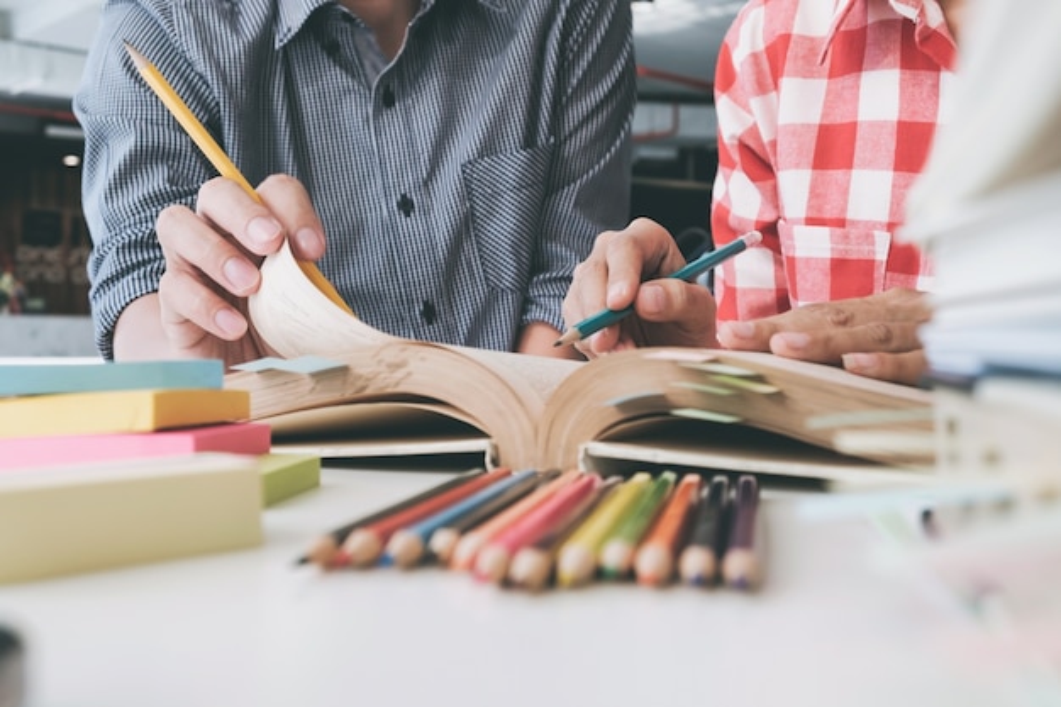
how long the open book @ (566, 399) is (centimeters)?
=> Somewhere around 34.2 cm.
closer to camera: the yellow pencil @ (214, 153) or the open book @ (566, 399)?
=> I'd say the open book.
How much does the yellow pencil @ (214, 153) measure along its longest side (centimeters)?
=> Approximately 21.0 cm.
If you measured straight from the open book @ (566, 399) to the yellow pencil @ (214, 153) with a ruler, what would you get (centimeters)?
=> Estimated: 31.4 cm.
